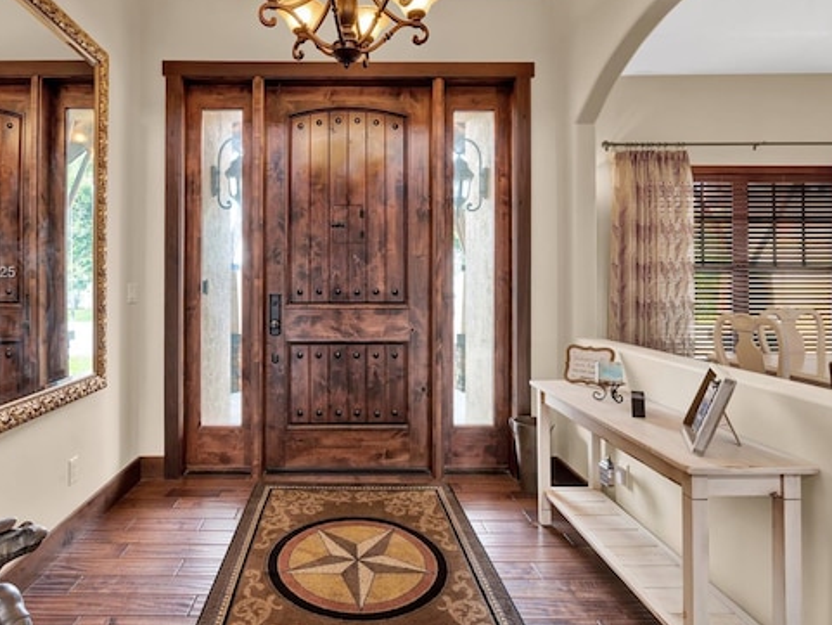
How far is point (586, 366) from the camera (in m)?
2.729
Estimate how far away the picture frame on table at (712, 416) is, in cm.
159.1
